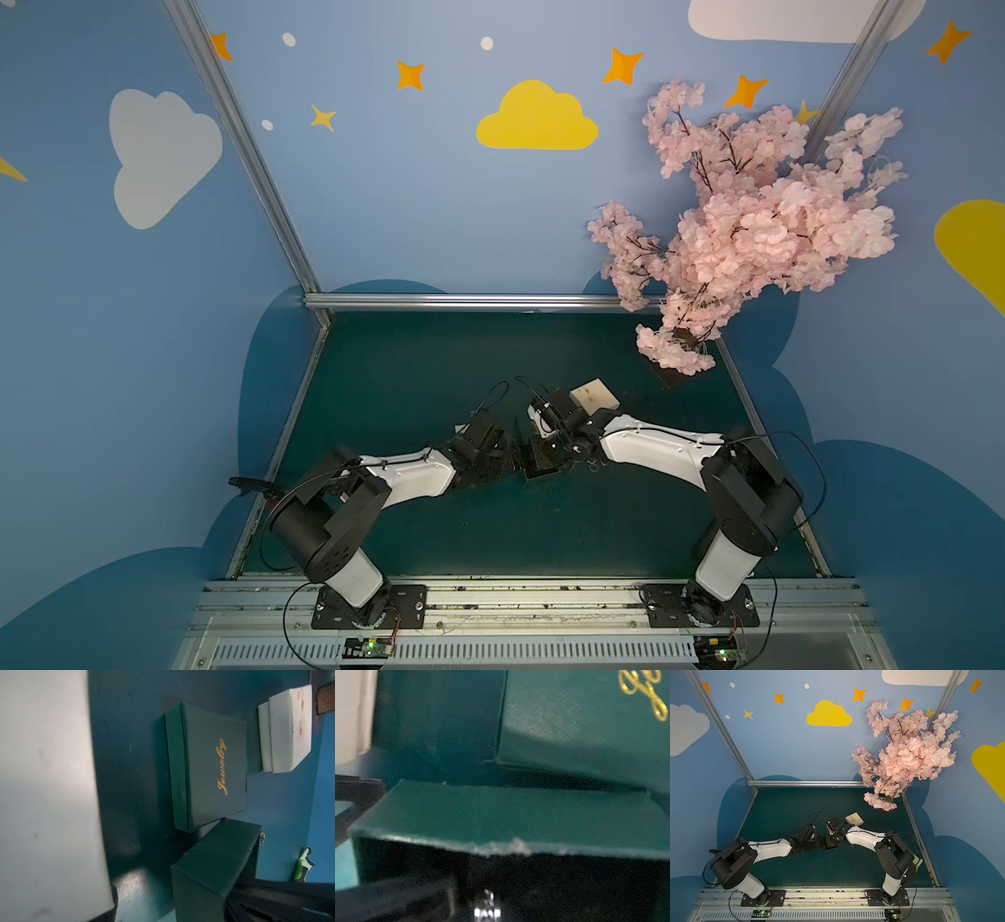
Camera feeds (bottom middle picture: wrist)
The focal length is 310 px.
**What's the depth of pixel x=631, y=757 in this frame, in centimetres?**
roughly 9.5 cm

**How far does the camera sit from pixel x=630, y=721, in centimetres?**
roughly 9.3 cm

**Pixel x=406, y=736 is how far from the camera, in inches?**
roughly 5.4 in

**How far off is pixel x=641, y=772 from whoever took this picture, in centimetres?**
roughly 9.6 cm

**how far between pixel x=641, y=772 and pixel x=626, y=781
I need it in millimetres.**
roughly 5 mm

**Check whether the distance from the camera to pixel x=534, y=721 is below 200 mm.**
yep

